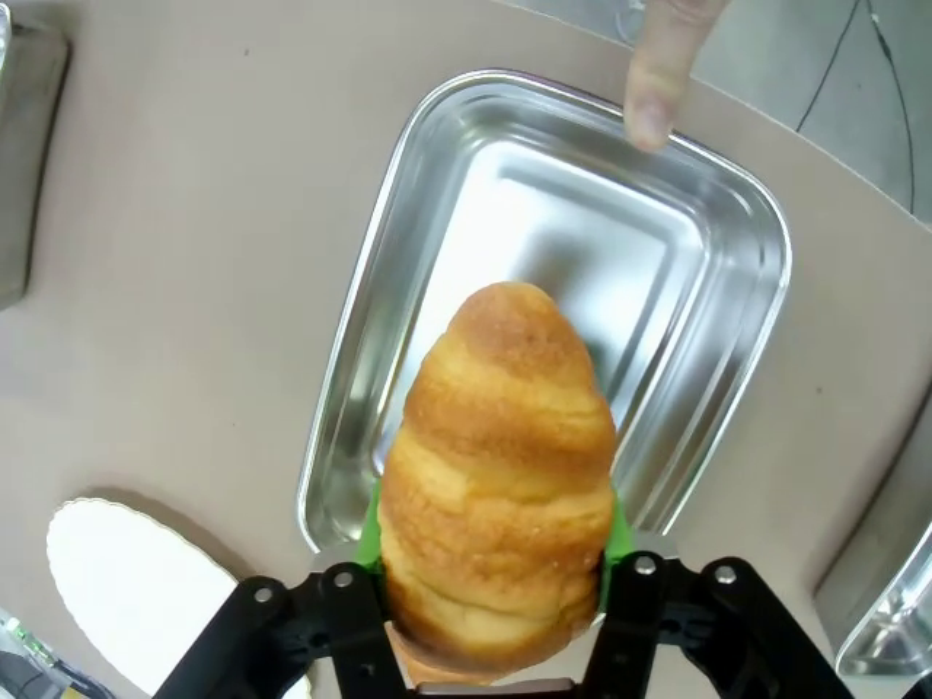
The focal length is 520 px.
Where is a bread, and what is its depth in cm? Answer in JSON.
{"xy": [498, 481], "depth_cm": 9.9}
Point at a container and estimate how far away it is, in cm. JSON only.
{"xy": [699, 364], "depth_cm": 18.1}
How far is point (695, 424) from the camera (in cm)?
17.0
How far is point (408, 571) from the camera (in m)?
0.10
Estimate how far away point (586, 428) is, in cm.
10.1
